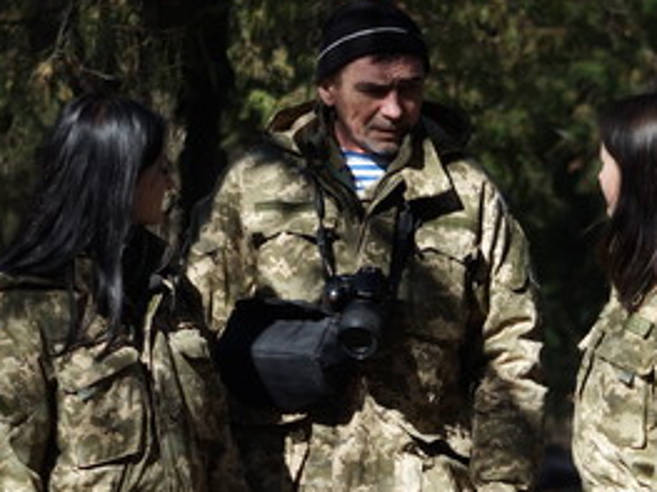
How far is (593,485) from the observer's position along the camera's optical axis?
37.6ft

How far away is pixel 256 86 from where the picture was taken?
31998 mm

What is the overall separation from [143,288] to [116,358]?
10.3 inches

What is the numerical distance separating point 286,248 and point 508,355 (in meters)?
0.55

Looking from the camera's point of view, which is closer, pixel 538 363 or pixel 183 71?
pixel 538 363

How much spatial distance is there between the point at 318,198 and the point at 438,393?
495mm

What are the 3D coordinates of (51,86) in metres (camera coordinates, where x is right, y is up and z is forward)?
(-1.20, 0.69, 24.32)

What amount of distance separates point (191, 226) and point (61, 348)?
1.59m

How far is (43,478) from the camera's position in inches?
424

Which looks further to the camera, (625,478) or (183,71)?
(183,71)

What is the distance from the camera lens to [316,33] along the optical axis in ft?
82.4

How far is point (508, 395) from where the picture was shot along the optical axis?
39.7 ft

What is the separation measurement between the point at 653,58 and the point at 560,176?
2883 millimetres

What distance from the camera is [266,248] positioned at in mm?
12022

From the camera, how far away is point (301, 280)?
11.9 m

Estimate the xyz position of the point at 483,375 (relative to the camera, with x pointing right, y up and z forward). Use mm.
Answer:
(338, -283, 12220)

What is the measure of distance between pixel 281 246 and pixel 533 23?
2552 cm

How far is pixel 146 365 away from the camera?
35.8 ft

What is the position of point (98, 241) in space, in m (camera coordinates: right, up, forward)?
(-0.44, 0.01, 10.83)

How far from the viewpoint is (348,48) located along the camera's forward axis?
12.0m
